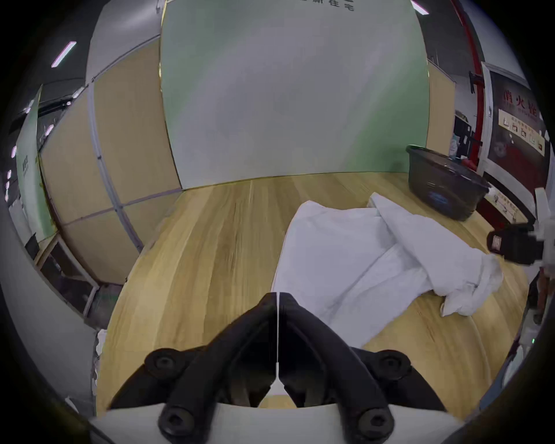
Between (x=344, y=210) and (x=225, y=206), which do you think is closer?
(x=344, y=210)

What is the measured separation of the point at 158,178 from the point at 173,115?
0.255 metres

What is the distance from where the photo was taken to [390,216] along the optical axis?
13.00 inches

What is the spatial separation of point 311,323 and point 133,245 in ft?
3.397

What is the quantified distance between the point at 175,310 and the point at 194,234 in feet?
0.628

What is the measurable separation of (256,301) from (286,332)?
0.518 feet

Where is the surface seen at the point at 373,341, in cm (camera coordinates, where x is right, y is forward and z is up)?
(12.7, 15.5, -15.7)

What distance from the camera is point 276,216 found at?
394 millimetres

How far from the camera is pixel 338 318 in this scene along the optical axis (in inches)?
7.59

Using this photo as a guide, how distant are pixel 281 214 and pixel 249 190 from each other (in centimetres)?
18.0

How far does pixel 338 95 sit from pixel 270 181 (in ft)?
1.327

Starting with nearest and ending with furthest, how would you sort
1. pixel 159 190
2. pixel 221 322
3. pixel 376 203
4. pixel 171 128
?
pixel 221 322
pixel 376 203
pixel 171 128
pixel 159 190

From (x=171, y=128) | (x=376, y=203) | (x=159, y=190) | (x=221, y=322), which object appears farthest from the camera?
(x=159, y=190)

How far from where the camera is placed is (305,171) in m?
0.600

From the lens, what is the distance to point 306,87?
1.382 ft

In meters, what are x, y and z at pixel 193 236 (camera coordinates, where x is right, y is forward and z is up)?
(-0.197, 0.352, -0.032)

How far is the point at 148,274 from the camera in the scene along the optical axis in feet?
0.859

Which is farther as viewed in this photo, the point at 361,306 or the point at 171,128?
the point at 171,128

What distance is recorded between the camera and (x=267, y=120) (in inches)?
18.91

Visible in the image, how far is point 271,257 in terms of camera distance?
11.59 inches

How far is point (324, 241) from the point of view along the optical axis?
0.311 metres

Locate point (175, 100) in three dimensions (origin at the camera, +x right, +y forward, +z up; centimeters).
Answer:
(-34.5, 38.1, 41.1)

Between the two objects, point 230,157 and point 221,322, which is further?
point 230,157
